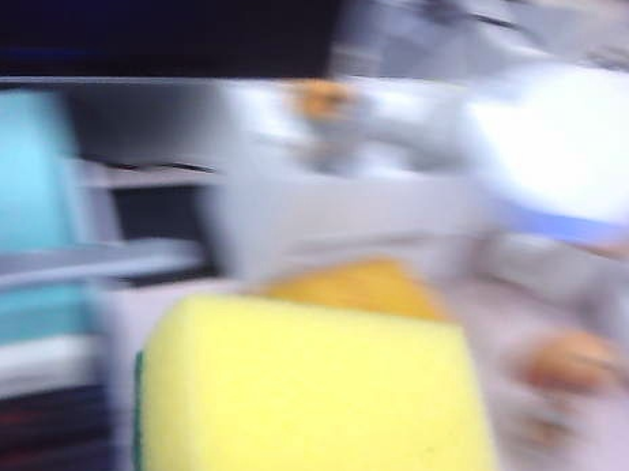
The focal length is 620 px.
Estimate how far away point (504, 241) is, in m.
0.495
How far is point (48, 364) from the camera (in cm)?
31.0
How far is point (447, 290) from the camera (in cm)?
52.3
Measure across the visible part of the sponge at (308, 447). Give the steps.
Actual span ≈ 7.0 cm
Opposite edges: (138, 447), (490, 447)
Span in pixels = 490 - 138 = 352 px
